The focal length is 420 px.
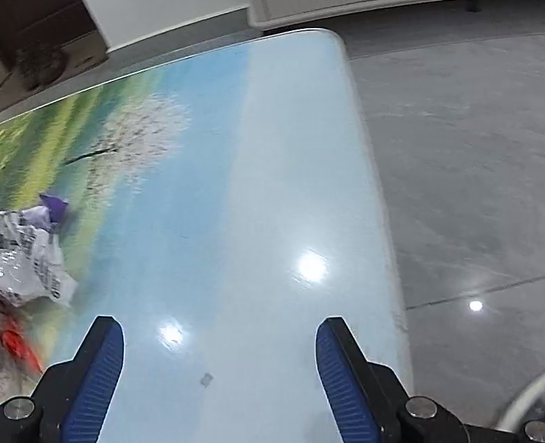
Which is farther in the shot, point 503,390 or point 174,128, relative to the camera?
point 503,390

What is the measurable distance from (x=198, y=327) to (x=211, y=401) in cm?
4.2

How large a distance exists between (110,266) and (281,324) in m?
0.122

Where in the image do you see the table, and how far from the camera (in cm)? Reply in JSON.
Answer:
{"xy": [268, 181], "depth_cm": 26.9}

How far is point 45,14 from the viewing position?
1.864m

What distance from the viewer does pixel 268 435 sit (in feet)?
0.563

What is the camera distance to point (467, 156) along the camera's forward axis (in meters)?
0.840

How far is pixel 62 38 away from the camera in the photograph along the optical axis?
6.517 ft

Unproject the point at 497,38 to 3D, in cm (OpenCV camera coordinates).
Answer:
(71.8, -55.7, 109.0)

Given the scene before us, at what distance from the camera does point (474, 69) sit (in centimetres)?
101.8

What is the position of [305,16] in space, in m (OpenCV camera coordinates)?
(0.112, -0.603, 1.146)

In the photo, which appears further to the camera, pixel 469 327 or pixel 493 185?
pixel 493 185

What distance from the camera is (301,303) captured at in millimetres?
211

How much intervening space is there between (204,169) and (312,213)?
9.2cm

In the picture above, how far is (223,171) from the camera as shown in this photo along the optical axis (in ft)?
0.936

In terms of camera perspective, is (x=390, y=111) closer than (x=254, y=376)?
No

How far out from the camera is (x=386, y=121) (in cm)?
96.2

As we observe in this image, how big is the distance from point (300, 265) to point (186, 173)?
0.118 m
